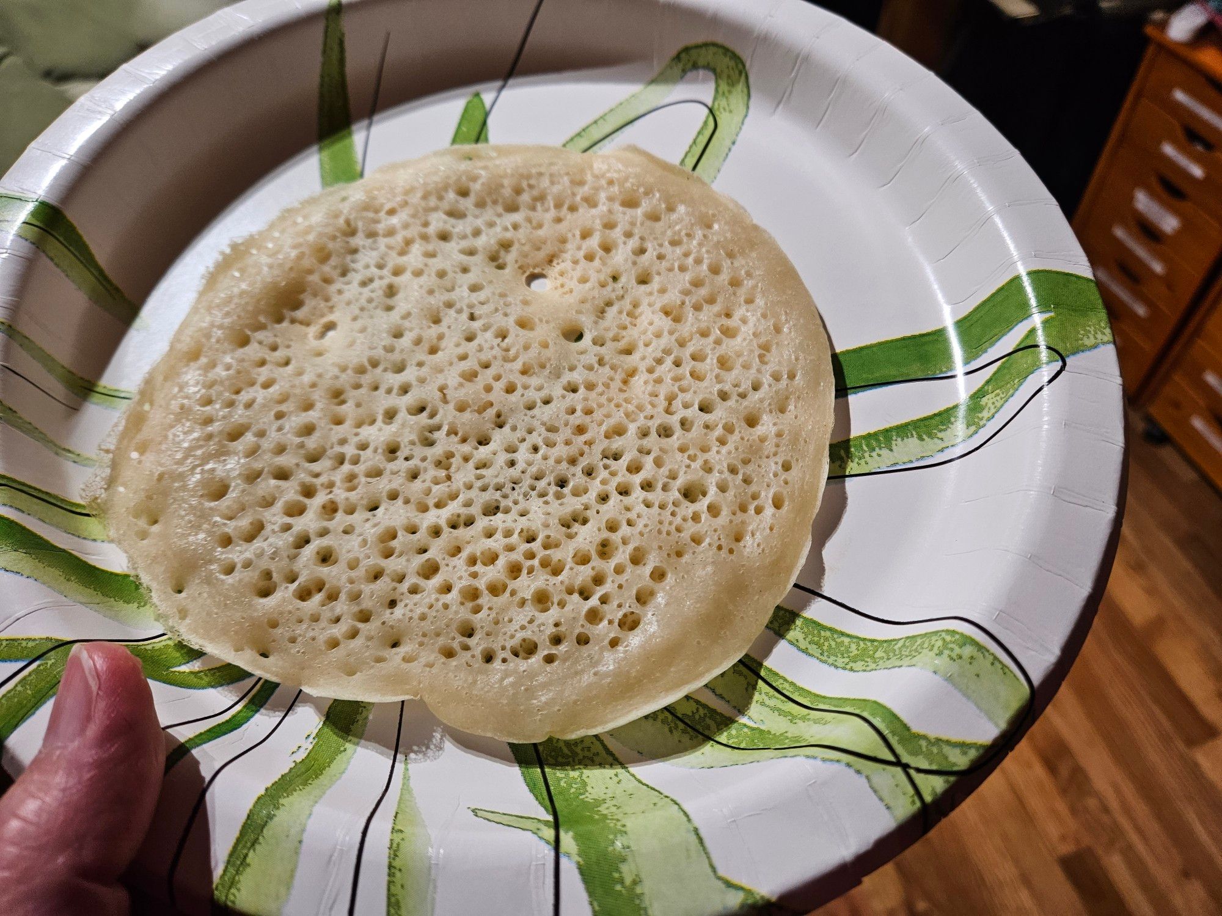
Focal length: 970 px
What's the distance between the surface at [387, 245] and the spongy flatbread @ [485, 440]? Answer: 5.7 cm
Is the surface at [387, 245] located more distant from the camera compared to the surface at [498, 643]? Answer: Yes
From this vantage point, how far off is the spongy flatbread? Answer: 20.5 cm
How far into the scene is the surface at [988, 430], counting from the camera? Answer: 20.1 cm
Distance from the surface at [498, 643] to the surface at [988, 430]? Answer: 10.9 cm
